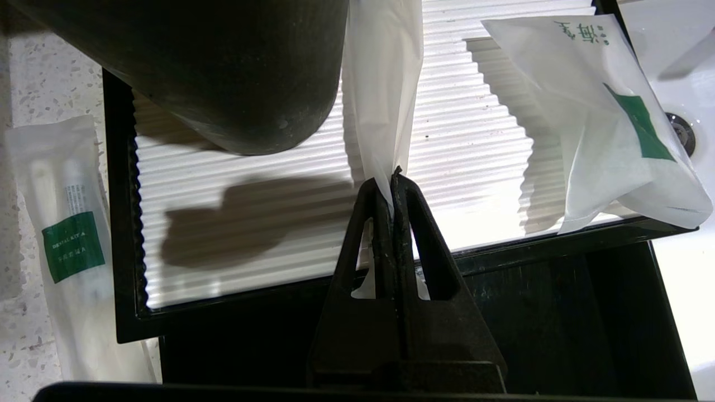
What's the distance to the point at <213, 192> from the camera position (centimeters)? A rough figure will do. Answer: 13
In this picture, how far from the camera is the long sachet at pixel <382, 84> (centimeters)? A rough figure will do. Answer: 13
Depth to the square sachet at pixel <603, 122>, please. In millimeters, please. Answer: 112
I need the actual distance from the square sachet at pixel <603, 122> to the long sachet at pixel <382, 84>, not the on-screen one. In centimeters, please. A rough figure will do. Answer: 7
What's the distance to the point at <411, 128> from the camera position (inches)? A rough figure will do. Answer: 5
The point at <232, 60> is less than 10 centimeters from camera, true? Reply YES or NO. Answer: YES
